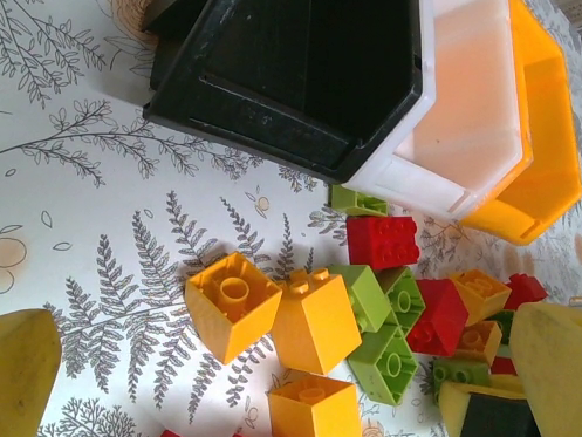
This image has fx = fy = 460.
Need the closer of the black bin near x=286, y=19 and the white container near x=452, y=148 to the camera.
the black bin
Estimate depth: the orange bin near x=546, y=189.
39 cm
What's the distance to the red lego near x=379, y=241 from the camera position?
28 cm
Grasp planning: width of the red lego near x=379, y=241?
3 cm
